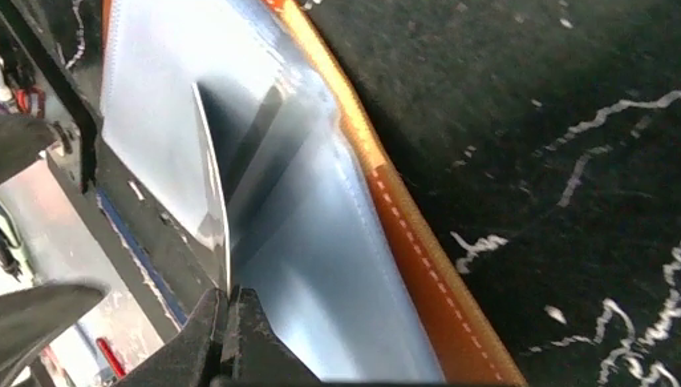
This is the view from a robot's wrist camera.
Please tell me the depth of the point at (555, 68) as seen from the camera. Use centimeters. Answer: 9.6 cm
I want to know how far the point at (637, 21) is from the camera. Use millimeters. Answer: 86 mm
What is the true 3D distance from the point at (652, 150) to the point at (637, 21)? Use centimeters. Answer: 1.9 cm
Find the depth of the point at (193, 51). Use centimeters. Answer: 14.6 cm
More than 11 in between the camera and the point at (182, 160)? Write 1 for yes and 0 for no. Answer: 0
